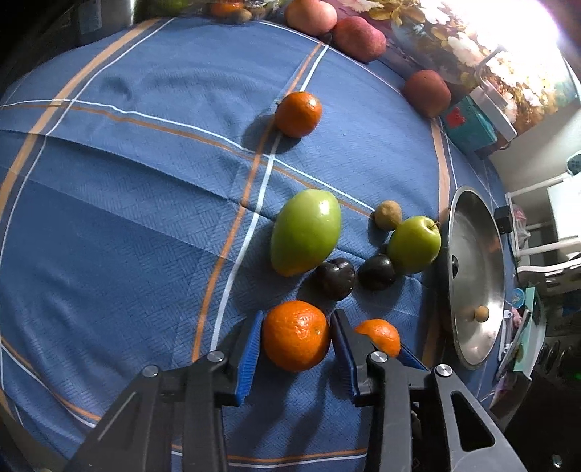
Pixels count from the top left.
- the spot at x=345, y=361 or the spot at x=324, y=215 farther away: the spot at x=324, y=215
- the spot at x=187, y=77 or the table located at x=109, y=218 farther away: the spot at x=187, y=77
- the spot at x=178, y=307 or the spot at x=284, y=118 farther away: the spot at x=284, y=118
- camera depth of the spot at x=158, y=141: 0.115 m
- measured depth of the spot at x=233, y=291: 0.125 m
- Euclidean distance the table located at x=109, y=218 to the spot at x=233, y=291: 0.091 m
